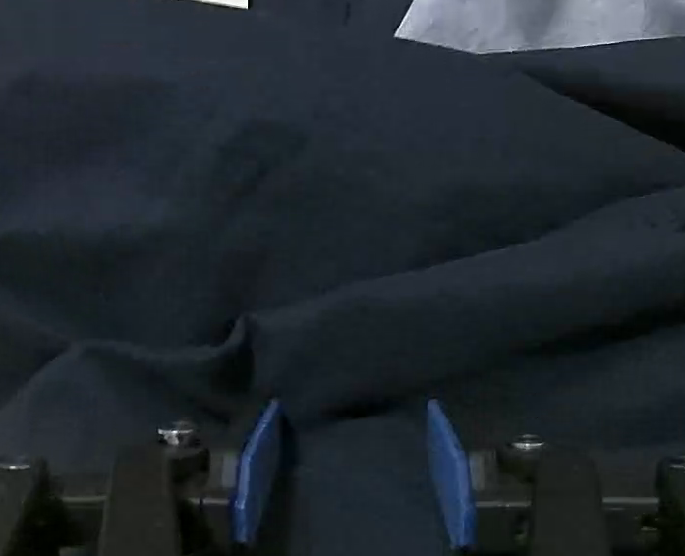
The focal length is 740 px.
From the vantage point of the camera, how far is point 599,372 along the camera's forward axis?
143 mm

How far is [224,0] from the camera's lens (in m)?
0.36

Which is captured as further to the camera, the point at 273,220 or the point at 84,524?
the point at 273,220

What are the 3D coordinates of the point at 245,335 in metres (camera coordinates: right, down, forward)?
(-0.019, 0.011, 0.145)

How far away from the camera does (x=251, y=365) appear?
0.472 ft

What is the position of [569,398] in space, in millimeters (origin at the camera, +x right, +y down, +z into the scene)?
(45, 24, 141)

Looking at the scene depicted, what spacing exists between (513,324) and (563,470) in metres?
0.05

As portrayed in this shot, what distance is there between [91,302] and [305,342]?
0.161 feet

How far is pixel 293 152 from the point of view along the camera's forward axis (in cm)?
15.0

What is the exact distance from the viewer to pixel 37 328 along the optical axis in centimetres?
15.4

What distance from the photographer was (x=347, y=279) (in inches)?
5.85

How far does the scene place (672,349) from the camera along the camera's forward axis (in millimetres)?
145

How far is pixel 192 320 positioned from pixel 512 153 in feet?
0.25

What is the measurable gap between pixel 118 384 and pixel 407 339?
0.06 metres

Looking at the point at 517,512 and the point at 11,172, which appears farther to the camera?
the point at 11,172

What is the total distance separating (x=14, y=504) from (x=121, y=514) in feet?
0.05

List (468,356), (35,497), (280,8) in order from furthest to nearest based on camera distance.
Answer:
(280,8)
(468,356)
(35,497)

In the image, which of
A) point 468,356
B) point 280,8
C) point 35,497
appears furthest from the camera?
point 280,8

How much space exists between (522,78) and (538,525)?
117 millimetres

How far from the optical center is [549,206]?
15.5cm

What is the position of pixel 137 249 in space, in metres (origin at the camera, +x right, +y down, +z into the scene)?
(-0.043, -0.006, 0.150)

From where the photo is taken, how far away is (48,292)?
0.15 metres

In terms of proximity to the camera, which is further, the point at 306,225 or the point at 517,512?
the point at 306,225
